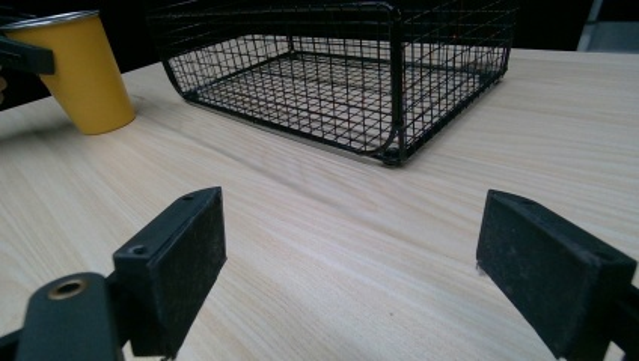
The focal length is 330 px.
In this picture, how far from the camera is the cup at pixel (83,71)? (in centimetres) It's 32.5 cm away.
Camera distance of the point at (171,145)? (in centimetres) It's roughly 31.4 cm from the lens.
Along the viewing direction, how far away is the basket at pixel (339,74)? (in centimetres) Roughly 41.4 cm.
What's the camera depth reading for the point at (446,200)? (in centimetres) About 19.7 cm from the camera.
